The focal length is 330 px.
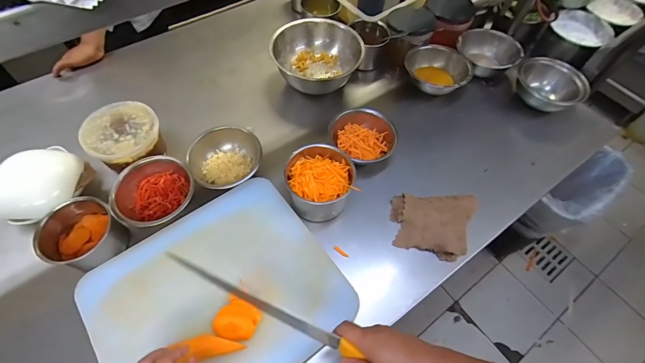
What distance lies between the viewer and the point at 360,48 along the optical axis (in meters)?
0.84

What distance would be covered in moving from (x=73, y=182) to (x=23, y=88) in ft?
1.40

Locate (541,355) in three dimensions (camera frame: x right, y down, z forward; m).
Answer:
(0.949, 0.752, 1.421)

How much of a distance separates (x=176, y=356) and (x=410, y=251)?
17.30 inches

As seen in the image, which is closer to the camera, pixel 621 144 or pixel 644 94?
pixel 644 94

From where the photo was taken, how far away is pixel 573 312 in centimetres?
144.2

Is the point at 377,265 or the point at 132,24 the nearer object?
the point at 377,265

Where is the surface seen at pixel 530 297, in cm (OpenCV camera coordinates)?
(93.8, 51.9, 147.8)

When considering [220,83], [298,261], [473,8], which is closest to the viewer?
[298,261]

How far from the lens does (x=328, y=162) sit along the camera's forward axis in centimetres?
66.3

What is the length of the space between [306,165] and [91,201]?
39.3 cm

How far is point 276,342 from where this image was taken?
0.52 meters

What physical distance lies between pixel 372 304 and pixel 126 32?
51.28 inches

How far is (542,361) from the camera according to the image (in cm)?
142.9

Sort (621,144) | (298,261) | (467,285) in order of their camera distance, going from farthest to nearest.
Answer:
(621,144), (467,285), (298,261)

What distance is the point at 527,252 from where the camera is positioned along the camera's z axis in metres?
1.62

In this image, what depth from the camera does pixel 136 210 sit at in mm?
658

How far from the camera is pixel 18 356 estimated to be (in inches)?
21.83

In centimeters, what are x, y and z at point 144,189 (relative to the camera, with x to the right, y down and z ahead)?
(-36.7, 1.7, 67.5)

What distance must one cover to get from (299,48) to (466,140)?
507mm

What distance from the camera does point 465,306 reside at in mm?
1545

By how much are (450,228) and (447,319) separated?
0.95 m

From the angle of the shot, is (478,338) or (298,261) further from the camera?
(478,338)
